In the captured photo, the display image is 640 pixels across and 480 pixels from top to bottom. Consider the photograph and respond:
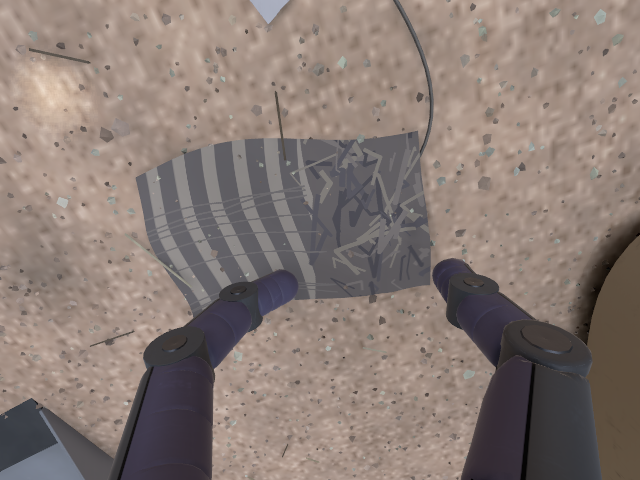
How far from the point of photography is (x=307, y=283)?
195mm

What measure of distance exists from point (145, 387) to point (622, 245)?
0.957 feet

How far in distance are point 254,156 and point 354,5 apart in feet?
0.31

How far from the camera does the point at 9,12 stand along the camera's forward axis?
0.446ft

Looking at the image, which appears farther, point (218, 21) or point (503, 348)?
point (218, 21)

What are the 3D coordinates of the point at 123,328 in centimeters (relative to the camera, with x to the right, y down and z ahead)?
(-14.5, 6.6, 20.2)

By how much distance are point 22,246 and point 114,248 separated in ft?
0.19

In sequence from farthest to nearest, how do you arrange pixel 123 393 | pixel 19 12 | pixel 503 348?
1. pixel 123 393
2. pixel 19 12
3. pixel 503 348

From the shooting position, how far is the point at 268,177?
0.17 metres

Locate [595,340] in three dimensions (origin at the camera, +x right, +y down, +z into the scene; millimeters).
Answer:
(196, 72, 195)

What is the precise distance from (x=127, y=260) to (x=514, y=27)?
0.27 metres

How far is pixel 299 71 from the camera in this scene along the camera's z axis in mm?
150

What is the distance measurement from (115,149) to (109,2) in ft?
0.23

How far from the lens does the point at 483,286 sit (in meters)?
0.10

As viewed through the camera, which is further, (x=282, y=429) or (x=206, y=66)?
(x=282, y=429)

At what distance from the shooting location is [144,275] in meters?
0.19

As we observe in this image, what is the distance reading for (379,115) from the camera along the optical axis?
0.16m

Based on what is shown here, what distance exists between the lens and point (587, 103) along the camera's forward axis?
0.16 m

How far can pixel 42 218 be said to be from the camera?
0.564 ft

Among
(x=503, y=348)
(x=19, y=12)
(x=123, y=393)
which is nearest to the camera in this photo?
(x=503, y=348)

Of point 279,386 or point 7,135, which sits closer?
point 7,135

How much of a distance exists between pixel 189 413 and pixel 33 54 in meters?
0.20

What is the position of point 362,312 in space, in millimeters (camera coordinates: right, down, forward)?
(32, 55, 206)
